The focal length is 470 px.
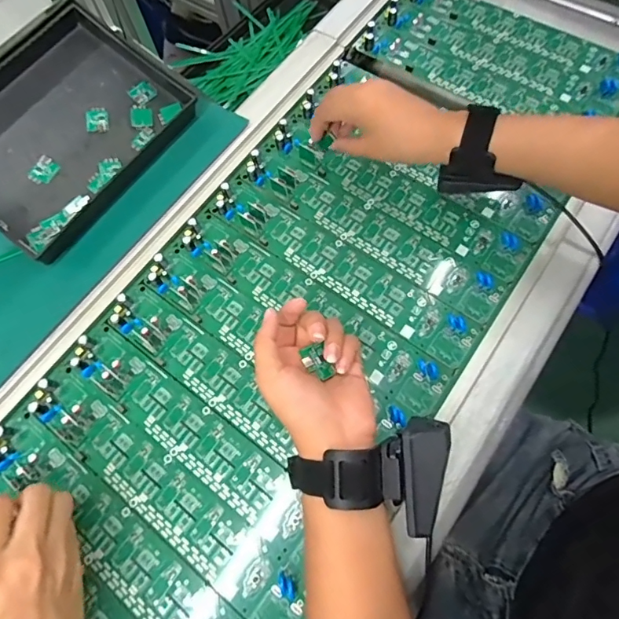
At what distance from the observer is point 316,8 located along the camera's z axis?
680 mm

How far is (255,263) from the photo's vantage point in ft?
1.47

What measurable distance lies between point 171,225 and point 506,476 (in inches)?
16.47

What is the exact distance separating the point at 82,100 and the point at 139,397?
1.028ft

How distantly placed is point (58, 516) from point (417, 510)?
246 millimetres

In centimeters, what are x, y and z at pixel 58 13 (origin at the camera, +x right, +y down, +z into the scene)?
(-26.0, -30.6, 46.3)

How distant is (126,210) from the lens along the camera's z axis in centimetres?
46.8

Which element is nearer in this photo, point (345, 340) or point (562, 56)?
point (345, 340)

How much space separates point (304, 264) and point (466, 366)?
16.8 centimetres

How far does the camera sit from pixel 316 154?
48.2 centimetres

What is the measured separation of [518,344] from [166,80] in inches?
16.72

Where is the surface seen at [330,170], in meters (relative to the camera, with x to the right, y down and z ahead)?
(0.021, -0.143, 0.476)

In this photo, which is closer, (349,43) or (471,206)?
(471,206)

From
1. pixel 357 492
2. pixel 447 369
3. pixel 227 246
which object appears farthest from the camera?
pixel 227 246

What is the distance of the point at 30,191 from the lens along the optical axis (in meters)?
0.45

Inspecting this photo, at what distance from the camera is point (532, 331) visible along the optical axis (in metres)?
0.39

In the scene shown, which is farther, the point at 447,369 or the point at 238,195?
the point at 238,195

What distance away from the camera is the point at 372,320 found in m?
0.42

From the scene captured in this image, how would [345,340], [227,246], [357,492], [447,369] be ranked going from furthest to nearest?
[227,246], [447,369], [345,340], [357,492]

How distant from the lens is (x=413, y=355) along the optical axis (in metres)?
0.41

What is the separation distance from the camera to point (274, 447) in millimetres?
390

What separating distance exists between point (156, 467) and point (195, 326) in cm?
12.1

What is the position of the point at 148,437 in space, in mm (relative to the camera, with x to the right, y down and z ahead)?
(-134, 106, 399)
